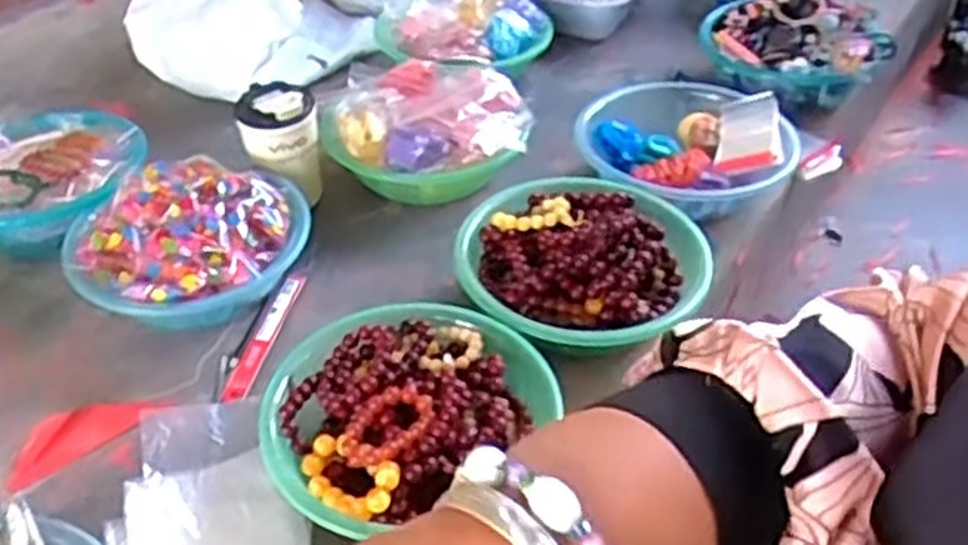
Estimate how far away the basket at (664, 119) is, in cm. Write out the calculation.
Edges: (595, 99), (783, 185)
Real size: about 23.7 cm
Size in the image = sqrt((783 - 595)^2 + (185 - 99)^2) = 207 px
Focal length: about 920 px
Depth = focal length * real size / size in the image = 920 * 23.7 / 207 = 105.3 cm
